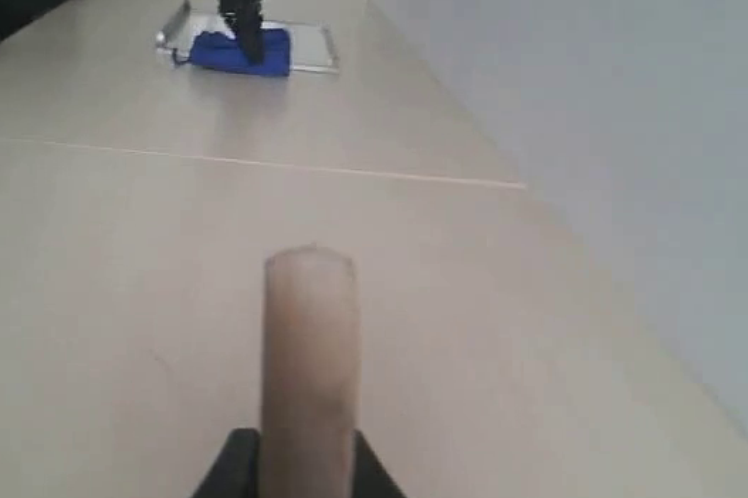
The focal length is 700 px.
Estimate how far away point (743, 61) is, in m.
0.429
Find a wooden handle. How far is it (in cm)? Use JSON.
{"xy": [311, 346], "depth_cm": 7.8}
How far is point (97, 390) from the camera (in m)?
0.395
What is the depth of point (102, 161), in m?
0.698
